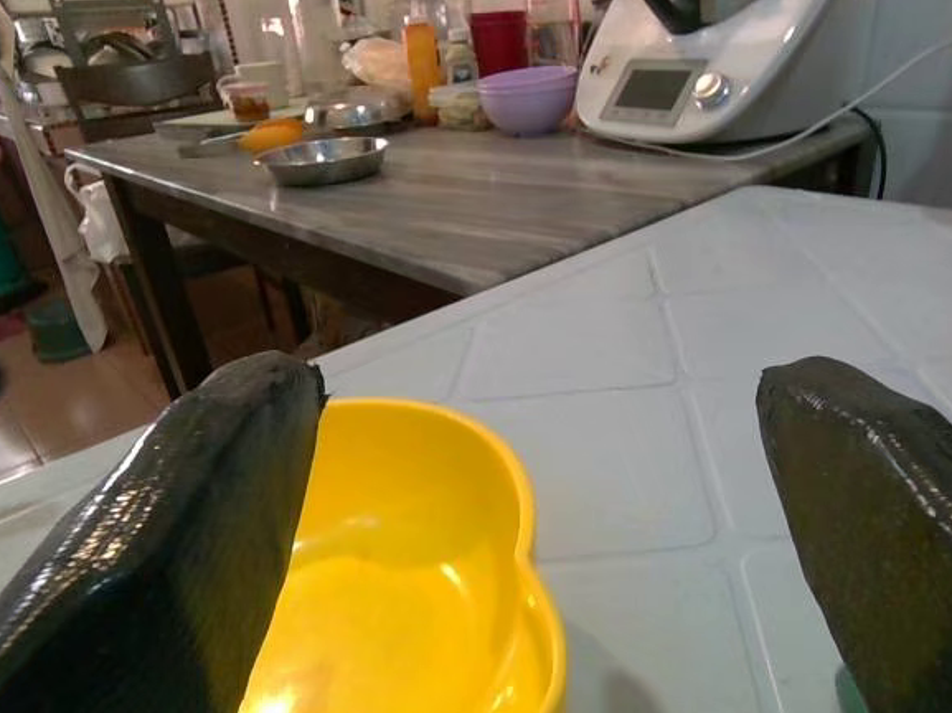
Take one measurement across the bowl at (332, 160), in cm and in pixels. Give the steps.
True span: about 13.3 cm
Endpoints: (269, 169), (383, 153)
Span in the image = sqrt((383 - 269)^2 + (169 - 153)^2) = 115 px
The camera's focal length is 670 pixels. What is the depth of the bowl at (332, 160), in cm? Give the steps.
Distance from the camera = focal length * true span / span in the image = 670 * 13.3 / 115 = 77.5 cm
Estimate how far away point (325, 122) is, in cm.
102.2
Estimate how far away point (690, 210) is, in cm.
57.9
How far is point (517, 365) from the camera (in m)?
0.34
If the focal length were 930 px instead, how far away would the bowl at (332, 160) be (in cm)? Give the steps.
Distance from the camera = focal length * true span / span in the image = 930 * 13.3 / 115 = 107.6 cm
